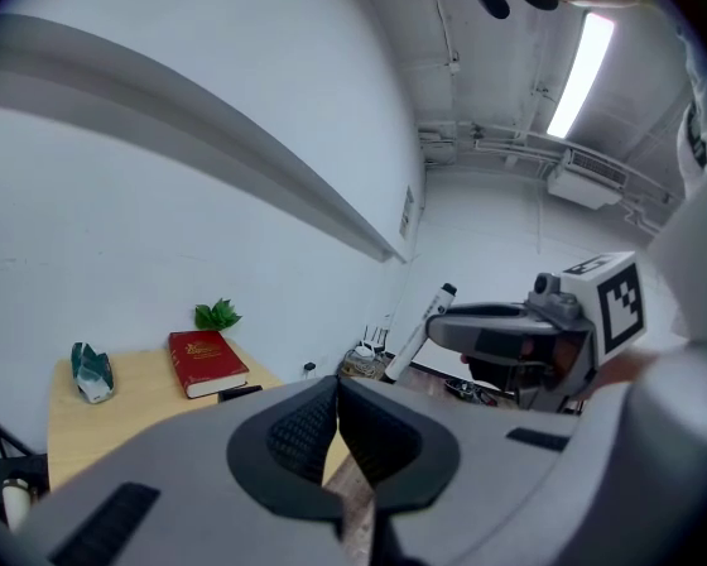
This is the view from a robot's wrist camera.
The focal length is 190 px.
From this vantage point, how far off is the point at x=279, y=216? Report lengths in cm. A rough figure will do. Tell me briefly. The range from the camera to the point at x=279, y=216 is 79 cm.
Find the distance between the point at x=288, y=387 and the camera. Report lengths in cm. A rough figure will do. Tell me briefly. The point at x=288, y=387 sits 9 cm from the camera.
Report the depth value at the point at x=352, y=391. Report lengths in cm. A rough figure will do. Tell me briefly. In camera coordinates, the point at x=352, y=391 has a depth of 9 cm.
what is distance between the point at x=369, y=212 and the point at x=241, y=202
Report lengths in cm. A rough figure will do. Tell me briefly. As the crow flies, the point at x=369, y=212 to the point at x=241, y=202 is 84 cm.
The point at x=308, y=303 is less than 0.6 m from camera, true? no
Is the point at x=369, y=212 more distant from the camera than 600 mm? yes
